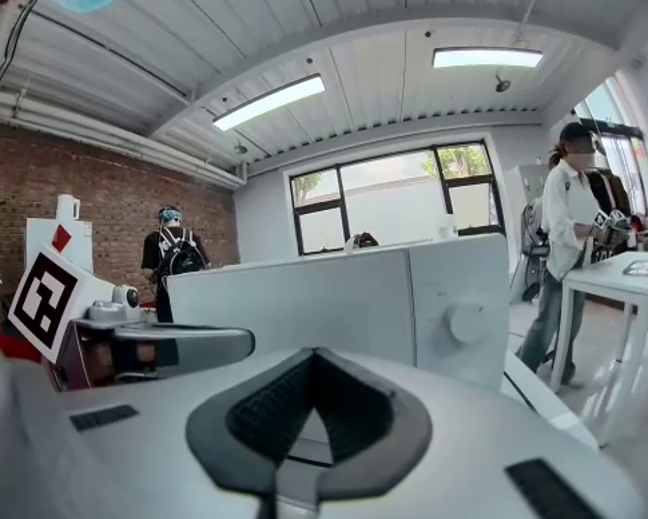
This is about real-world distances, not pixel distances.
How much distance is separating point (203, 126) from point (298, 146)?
157.1 cm

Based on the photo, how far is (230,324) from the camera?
0.239 meters

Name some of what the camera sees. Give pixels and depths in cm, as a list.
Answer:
- knob [464,323]: 15.1 cm
- microwave [326,300]: 19.7 cm

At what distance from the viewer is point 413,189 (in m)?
3.052

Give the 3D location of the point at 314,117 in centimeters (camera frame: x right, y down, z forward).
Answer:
(-11.2, -194.8, 240.6)

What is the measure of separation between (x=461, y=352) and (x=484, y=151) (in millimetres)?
4019

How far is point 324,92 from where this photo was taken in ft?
6.371

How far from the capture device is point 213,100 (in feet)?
5.629

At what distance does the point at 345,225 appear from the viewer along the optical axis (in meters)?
3.390

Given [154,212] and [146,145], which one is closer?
[146,145]

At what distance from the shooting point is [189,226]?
265.5 centimetres

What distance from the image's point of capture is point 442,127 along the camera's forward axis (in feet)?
8.293

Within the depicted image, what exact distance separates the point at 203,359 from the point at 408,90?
10.033 ft

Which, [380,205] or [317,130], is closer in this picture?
[317,130]

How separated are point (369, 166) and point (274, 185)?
1.733 meters

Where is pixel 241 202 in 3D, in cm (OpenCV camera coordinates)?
(-163.8, -112.3, 372.0)

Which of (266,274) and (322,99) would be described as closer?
(266,274)

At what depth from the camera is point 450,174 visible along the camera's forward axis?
2851 mm
